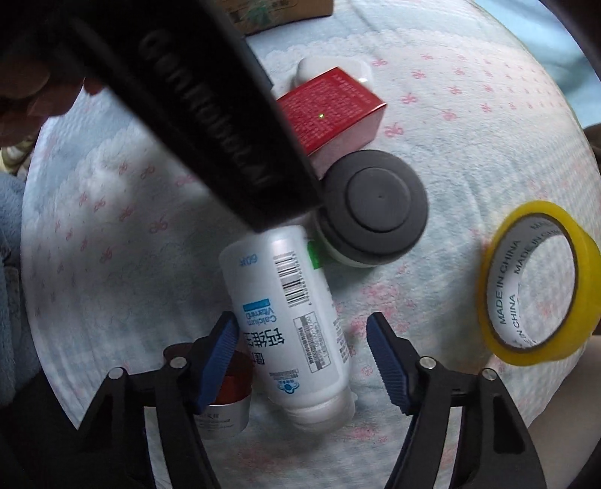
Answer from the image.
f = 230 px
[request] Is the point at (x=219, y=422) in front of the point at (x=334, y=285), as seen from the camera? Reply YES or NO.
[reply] YES.
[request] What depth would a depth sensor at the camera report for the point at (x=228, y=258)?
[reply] 9.5 cm.
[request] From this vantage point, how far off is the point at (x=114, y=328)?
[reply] 12.9 cm.
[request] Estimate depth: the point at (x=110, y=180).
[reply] 14.0 cm.
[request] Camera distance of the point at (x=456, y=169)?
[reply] 12.9 cm.
